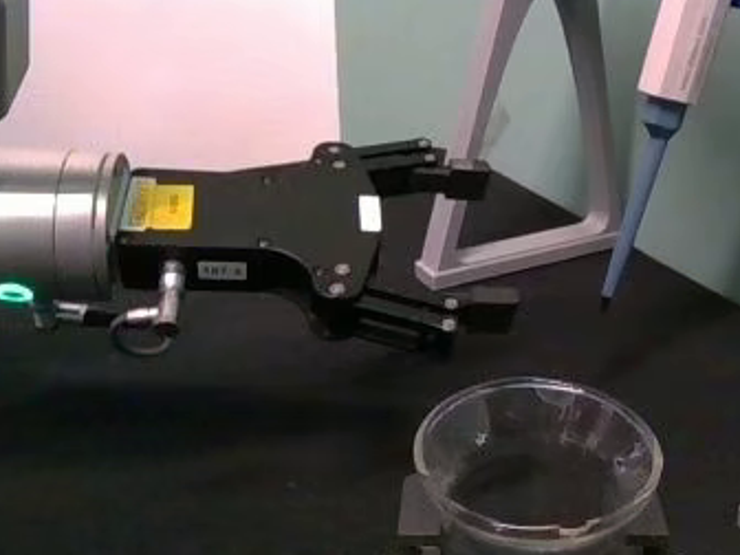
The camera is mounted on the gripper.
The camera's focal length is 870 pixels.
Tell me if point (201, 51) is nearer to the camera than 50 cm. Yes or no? no
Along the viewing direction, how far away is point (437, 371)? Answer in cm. 47.4 cm
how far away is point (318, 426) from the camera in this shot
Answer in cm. 43.2 cm
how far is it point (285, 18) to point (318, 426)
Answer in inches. 27.6 in
